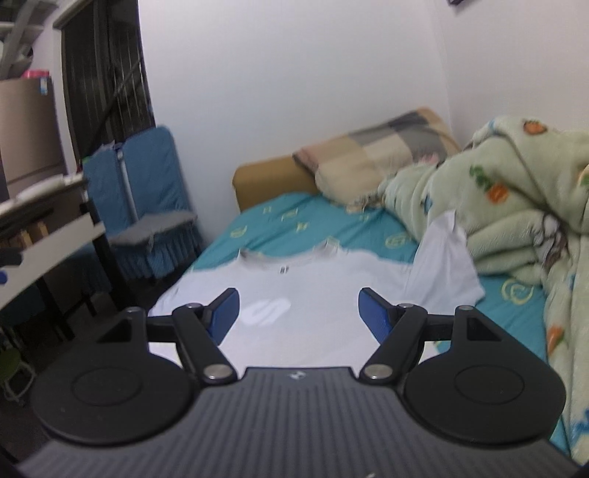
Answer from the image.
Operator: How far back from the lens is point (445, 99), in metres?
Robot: 1.118 metres
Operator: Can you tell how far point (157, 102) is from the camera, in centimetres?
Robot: 127.6 centimetres
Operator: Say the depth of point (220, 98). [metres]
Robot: 1.236 metres
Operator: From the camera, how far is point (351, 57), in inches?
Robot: 43.4 inches
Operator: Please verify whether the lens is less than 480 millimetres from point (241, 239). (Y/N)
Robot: N
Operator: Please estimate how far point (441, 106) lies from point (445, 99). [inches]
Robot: 1.9 inches
